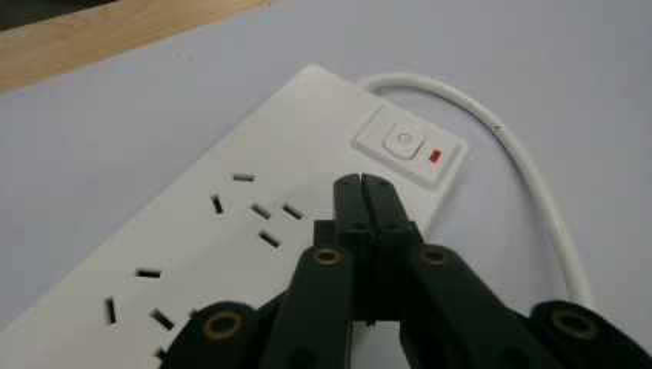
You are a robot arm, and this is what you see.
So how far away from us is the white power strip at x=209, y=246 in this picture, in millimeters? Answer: About 109 millimeters.
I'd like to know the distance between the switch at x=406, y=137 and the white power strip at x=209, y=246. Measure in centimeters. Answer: About 9 centimeters.
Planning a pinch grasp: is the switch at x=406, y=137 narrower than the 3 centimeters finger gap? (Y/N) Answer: Y.
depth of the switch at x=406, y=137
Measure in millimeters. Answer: About 136 millimeters.
